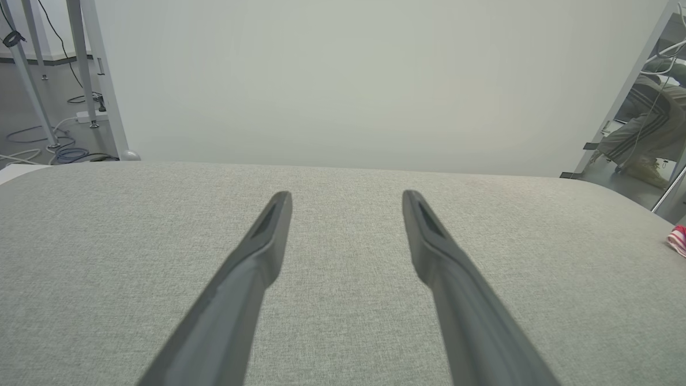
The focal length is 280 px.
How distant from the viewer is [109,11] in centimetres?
49.5

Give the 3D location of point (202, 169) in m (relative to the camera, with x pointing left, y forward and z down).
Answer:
(0.208, 0.411, -0.035)

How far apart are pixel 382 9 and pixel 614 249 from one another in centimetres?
54.2

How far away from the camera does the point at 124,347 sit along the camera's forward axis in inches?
7.51

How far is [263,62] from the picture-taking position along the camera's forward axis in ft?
1.87

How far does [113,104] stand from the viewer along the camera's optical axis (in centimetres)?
59.4

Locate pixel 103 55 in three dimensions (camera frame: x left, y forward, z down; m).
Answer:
(0.492, 0.537, -0.283)

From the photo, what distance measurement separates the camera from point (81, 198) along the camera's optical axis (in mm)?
318

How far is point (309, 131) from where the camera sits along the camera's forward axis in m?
0.66

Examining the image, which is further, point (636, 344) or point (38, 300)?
point (636, 344)

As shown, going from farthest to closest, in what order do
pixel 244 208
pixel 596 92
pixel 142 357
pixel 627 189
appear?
pixel 627 189 → pixel 596 92 → pixel 244 208 → pixel 142 357

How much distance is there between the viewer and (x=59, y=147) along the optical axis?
1107 mm

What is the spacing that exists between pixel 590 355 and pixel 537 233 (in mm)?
162

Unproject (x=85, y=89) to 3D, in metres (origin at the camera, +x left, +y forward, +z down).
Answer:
(1.152, 1.173, -0.461)

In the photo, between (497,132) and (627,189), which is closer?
(497,132)

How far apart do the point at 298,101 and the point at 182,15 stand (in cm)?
27.4

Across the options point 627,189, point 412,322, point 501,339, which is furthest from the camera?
point 627,189

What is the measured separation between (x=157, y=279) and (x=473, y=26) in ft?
2.23

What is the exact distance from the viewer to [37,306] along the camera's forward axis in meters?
0.20

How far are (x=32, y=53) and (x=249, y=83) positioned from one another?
2.50m

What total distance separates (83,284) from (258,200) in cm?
18.0

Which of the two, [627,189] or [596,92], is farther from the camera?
[627,189]

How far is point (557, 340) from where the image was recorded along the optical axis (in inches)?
9.49
